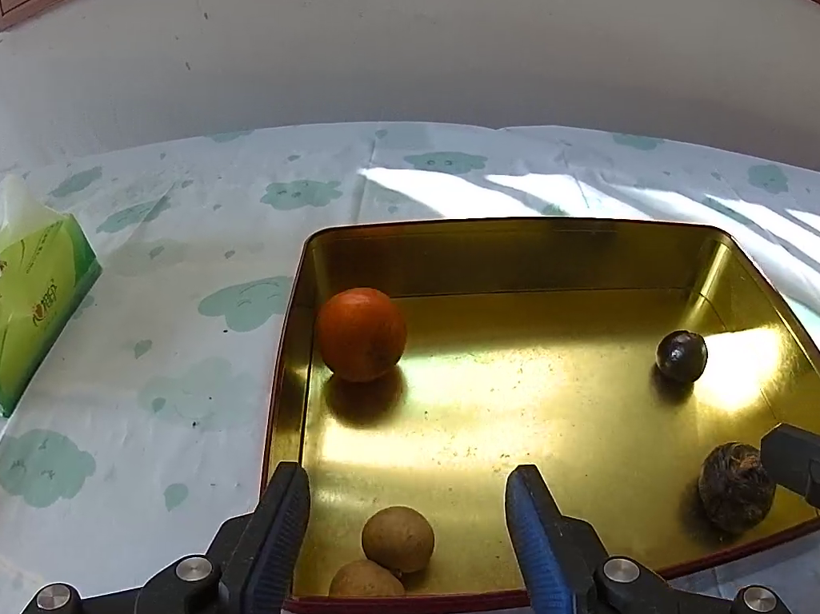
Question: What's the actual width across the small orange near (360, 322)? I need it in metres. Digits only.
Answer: 0.041

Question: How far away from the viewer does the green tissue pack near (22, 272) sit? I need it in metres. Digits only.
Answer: 0.234

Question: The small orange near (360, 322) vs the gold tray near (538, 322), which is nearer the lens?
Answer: small orange

